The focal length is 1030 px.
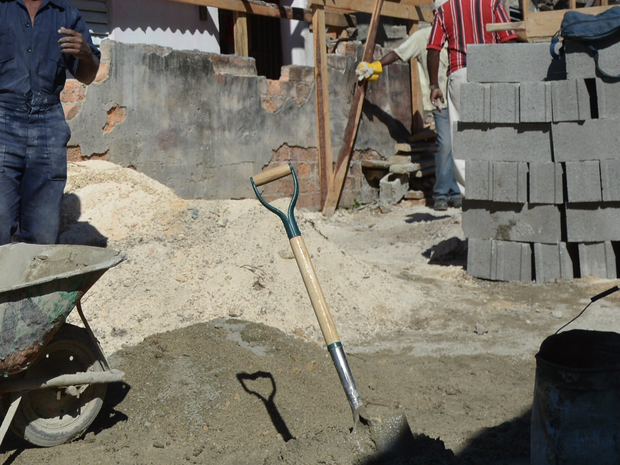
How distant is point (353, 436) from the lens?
355 cm

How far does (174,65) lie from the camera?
9.43 m

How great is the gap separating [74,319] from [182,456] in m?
2.39

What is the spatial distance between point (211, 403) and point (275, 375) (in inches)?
17.7

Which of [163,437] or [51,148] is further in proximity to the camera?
[51,148]

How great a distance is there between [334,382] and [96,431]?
1208 millimetres

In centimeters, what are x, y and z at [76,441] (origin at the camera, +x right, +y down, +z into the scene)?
(-95, 86, 419)

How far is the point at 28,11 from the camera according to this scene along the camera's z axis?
5081mm

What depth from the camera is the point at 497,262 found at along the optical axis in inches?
303

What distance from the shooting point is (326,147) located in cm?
1118

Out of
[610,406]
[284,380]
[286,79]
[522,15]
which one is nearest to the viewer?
[610,406]

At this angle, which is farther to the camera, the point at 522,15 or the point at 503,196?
the point at 522,15

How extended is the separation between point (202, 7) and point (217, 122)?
2.77 metres

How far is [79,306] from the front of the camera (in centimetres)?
399

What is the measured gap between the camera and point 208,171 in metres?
10.0

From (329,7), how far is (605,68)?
4905 mm

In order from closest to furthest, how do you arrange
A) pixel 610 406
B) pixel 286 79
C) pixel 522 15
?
pixel 610 406 → pixel 286 79 → pixel 522 15

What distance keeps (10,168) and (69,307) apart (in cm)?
142

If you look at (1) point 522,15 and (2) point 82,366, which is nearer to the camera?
(2) point 82,366

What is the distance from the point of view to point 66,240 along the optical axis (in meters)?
7.12

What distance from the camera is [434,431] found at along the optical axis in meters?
4.57

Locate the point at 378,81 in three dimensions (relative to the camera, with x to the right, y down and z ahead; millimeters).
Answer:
(767, -1776, 12348)

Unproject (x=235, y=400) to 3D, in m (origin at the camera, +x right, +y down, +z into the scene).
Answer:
(-0.33, 0.72, 4.53)
